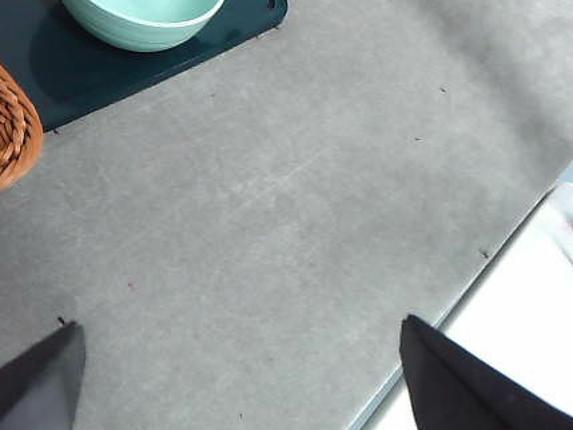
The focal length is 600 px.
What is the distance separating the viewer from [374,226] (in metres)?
0.46

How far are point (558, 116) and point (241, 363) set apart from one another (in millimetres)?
433

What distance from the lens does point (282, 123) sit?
0.46m

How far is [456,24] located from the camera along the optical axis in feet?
2.03

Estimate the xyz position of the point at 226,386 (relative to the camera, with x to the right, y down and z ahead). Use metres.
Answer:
(-0.035, 0.099, 0.354)

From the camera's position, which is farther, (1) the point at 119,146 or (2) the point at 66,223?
(1) the point at 119,146

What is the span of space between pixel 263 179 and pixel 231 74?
0.09m

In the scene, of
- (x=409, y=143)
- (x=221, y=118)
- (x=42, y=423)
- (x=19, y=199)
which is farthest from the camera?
(x=409, y=143)

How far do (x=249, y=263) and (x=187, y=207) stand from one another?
5.4 centimetres

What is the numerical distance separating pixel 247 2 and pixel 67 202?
243 mm

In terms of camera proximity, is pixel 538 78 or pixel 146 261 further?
pixel 538 78

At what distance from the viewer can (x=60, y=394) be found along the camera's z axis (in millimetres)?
106

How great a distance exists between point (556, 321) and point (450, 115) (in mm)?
191

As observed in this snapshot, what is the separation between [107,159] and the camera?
0.38 m

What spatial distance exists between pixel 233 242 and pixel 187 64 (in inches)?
5.63

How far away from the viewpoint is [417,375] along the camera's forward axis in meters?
0.11

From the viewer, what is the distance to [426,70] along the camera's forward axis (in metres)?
0.56

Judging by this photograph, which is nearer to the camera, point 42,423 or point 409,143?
point 42,423

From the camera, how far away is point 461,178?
518 mm

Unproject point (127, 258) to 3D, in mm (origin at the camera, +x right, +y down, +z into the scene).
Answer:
(-96, 26, 361)

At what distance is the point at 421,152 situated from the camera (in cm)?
51.2

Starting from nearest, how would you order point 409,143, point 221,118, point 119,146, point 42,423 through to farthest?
point 42,423
point 119,146
point 221,118
point 409,143

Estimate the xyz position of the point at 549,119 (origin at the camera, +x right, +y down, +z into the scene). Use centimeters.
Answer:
(25.6, -9.4, 61.0)
